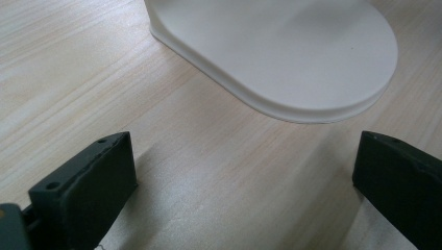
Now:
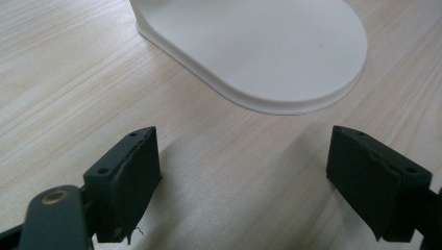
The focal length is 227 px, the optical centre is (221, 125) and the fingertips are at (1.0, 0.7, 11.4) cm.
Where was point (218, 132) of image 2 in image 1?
[238, 142]
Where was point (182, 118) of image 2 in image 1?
[198, 127]
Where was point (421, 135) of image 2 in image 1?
out of view
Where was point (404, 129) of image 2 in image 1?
[436, 136]
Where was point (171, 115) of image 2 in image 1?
[185, 124]
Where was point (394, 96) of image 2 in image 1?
[422, 100]
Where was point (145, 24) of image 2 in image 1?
[159, 24]
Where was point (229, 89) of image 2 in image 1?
[250, 93]
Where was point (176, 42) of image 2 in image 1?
[191, 43]
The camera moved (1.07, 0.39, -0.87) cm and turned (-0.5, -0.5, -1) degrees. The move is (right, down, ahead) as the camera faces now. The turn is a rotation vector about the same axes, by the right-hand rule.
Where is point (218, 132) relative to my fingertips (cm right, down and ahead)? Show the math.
Same point in image 1: (238, 142)
Lens distortion: small
With the camera's turn undone = (238, 142) rotated by (0.5, 0.5, 1) degrees = (240, 140)
Shift in x = 240 − 218 = 22 px
Pixels from centre = 240 − 221 = 19 px
Depth = (focal length × move right − pixels from centre × move ahead) / shift = (227 × 1.07 − 19 × (-0.87)) / 22 = (242.89 − (-16.53)) / 22 = 259.42 / 22 = 11.8 cm
Right of the camera = (x − centre x) × depth / focal length = (218 − 221) × 11.8 / 227 = -0.2 cm
Down from the camera = (y − centre y) × depth / focal length = (132 − 125) × 11.8 / 227 = 0.4 cm
Offset = (right, down, depth) − fingertips = (-0.2, 0.4, 11.8) − (1.0, 0.7, 11.4) = (-1.2, -0.3, 0.4) cm
Between the fingers? maybe
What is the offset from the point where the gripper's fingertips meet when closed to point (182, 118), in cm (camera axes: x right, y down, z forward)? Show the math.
Same point in image 1: (198, 127)
Lens distortion: small
With the camera's turn undone = (198, 127) rotated by (0.5, 0.5, 1) degrees = (200, 125)
Shift in x = 200 − 182 = 18 px
Pixels from centre = 200 − 221 = -21 px
Depth = (focal length × move right − pixels from centre × move ahead) / shift = (227 × 1.07 − (-21) × (-0.87)) / 18 = (242.89 − 18.27) / 18 = 224.62 / 18 = 12.5 cm
Right of the camera = (x − centre x) × depth / focal length = (182 − 221) × 12.5 / 227 = -2.1 cm
Down from the camera = (y − centre y) × depth / focal length = (118 − 125) × 12.5 / 227 = -0.4 cm
Offset = (right, down, depth) − fingertips = (-2.1, -0.4, 12.5) − (1.0, 0.7, 11.4) = (-3.1, -1.1, 1.1) cm
Between the fingers? maybe
